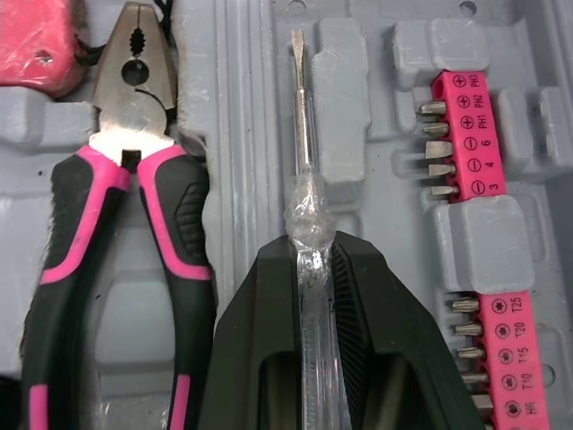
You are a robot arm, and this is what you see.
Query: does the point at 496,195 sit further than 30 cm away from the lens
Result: no
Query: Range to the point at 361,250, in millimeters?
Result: 85 mm
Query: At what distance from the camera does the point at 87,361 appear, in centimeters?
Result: 10.9 cm
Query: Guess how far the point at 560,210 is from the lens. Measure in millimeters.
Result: 122 mm
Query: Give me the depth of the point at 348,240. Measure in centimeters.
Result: 9.3 cm
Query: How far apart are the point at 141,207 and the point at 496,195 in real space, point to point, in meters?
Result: 0.118 m
